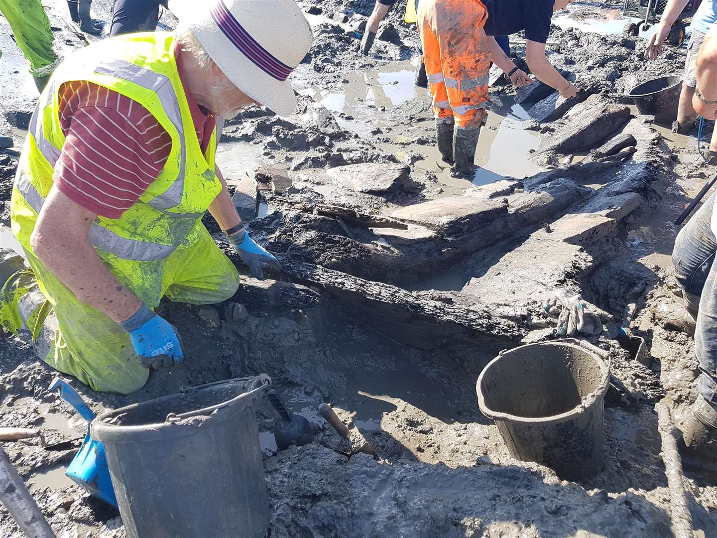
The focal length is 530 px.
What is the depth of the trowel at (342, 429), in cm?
244.7
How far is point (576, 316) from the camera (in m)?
2.883
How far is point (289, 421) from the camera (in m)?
2.381
